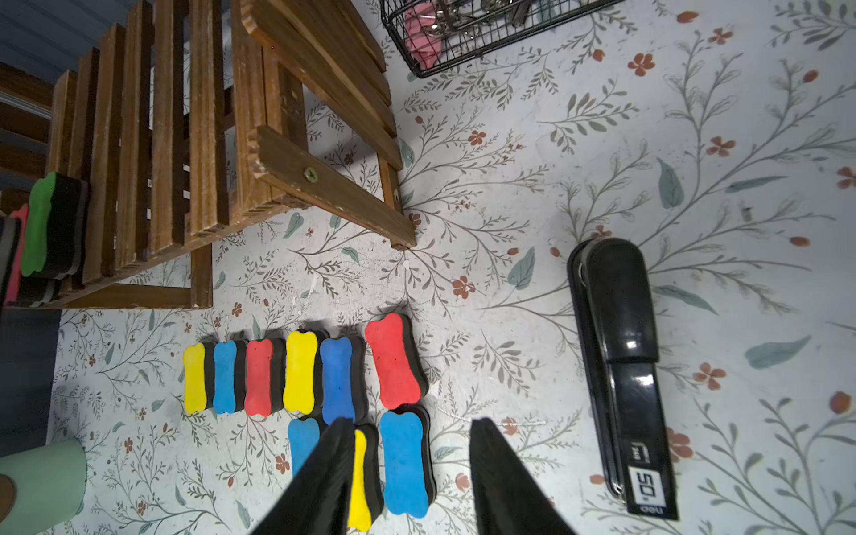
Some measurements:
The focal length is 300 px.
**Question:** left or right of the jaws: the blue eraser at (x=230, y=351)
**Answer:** Left for the blue eraser at (x=230, y=351).

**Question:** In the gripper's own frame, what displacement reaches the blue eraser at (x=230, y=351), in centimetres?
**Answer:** Move the gripper 21.0 centimetres left, 14.9 centimetres down and 19.8 centimetres forward.

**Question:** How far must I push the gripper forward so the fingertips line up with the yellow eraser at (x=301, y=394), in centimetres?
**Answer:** About 14.3 centimetres along the axis.

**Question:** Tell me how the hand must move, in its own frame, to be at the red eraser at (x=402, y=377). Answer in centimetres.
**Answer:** The fingertips will meet the red eraser at (x=402, y=377) after a gripper-frame move of 1.1 centimetres left, 10.5 centimetres down and 12.2 centimetres forward.

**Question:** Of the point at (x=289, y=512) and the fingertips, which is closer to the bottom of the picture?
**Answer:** The point at (x=289, y=512) is closer to the bottom edge than the fingertips.

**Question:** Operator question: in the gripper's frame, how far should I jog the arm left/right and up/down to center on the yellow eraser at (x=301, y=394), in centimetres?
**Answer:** It's 11.1 centimetres left and 14.9 centimetres down.

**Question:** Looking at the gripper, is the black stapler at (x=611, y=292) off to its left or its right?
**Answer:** Right!

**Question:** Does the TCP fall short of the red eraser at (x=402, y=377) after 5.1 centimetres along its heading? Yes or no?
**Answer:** Yes.

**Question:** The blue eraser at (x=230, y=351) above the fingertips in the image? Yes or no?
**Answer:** Yes.

